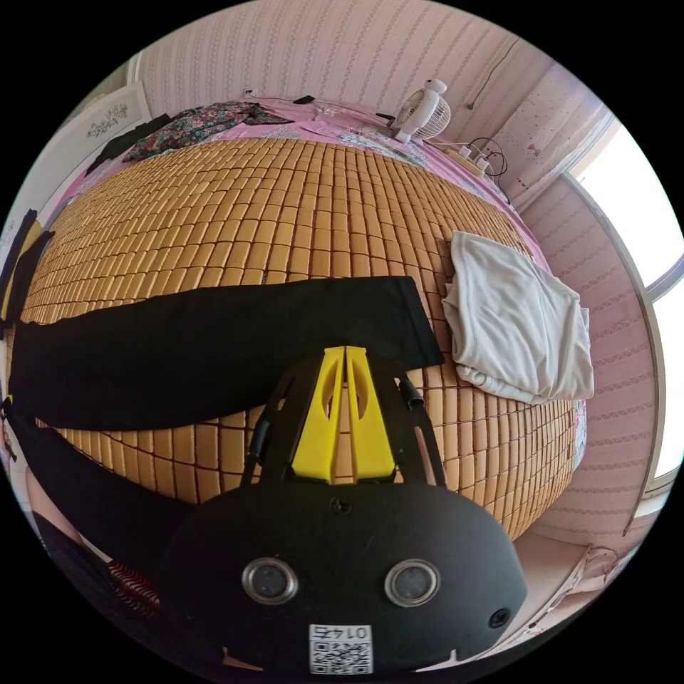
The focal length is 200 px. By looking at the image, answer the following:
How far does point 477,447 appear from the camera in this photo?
0.190 meters

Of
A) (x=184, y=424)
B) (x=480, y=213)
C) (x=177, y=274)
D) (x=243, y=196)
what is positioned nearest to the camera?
(x=184, y=424)

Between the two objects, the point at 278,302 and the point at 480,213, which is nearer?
the point at 278,302

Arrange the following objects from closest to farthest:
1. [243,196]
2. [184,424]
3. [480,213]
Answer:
[184,424], [243,196], [480,213]

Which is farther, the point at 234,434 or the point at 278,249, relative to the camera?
the point at 278,249

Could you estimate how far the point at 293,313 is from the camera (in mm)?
189

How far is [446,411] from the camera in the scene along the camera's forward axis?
7.67 inches

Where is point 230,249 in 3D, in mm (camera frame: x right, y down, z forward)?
(-136, -117, 201)

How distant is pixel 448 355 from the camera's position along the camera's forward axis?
0.704 feet

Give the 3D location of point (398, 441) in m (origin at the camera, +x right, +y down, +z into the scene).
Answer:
(0.020, 0.034, 0.065)

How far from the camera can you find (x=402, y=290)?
228 millimetres

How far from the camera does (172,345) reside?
152mm

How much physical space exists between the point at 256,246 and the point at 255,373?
0.151 m

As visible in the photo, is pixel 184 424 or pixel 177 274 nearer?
pixel 184 424

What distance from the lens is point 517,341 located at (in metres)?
0.197

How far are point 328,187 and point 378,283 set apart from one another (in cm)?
21.0

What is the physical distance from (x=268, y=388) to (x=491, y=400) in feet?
0.866

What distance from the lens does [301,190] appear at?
0.845ft

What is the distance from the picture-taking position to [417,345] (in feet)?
0.683

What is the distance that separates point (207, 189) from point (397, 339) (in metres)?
0.383

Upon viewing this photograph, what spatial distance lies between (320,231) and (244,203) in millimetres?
131

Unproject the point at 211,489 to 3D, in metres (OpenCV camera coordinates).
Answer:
(-0.117, 0.126, 0.126)

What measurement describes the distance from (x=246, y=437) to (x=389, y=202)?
1.300 feet
